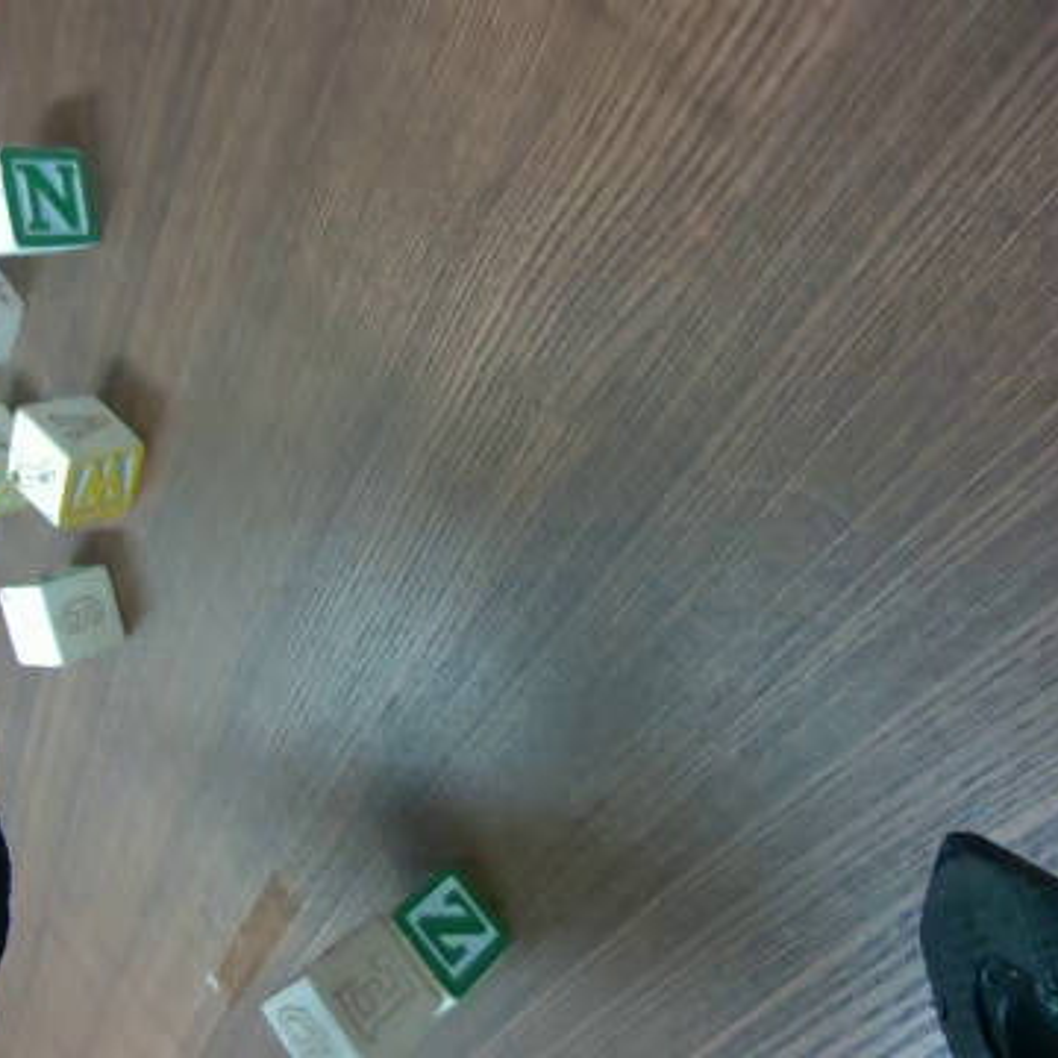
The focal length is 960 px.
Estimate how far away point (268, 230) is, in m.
0.265
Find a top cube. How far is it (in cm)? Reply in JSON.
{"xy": [22, 186], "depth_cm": 29.1}
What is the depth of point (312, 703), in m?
0.307
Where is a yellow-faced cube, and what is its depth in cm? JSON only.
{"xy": [74, 459], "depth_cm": 30.4}
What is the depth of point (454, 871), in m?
0.285
